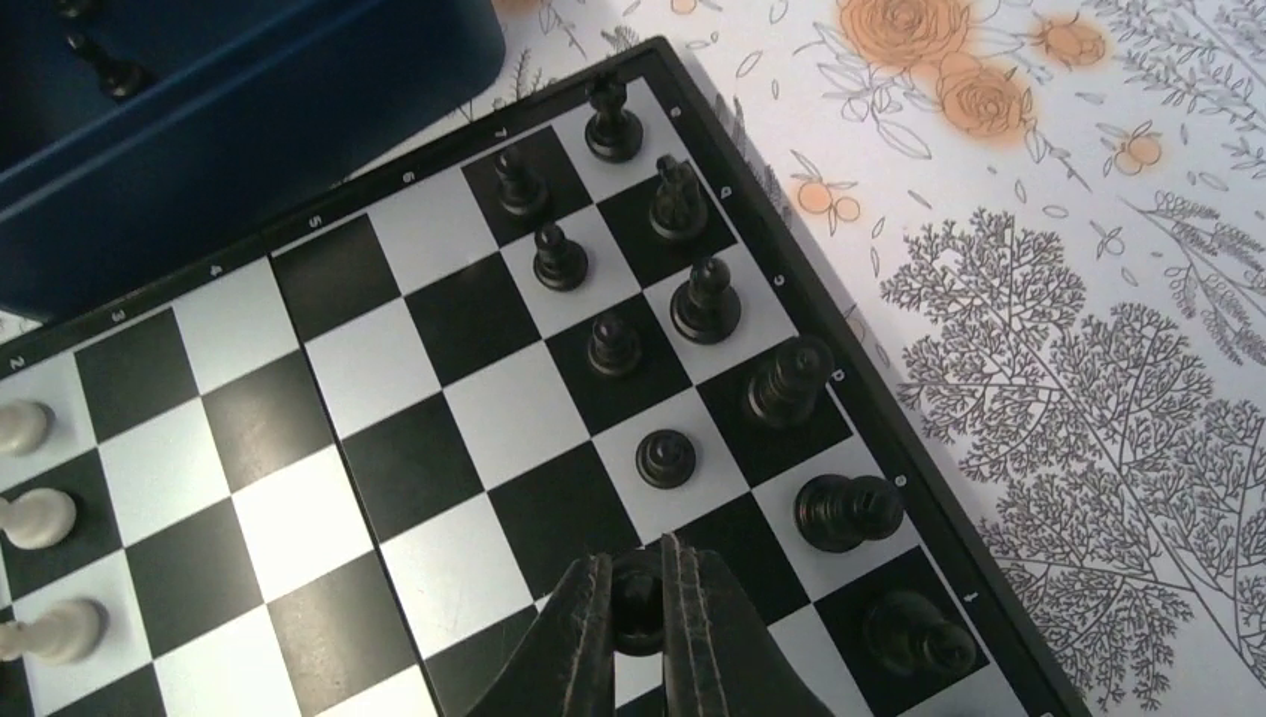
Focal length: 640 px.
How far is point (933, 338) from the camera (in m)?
0.194
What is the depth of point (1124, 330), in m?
0.191
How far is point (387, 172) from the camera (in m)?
0.200
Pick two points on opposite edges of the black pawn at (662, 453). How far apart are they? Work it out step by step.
Physical size ≈ 1.6 cm
Edges: (652, 432), (678, 484)
Size in the image = √((678 − 652)² + (484 − 432)²) = 58 px
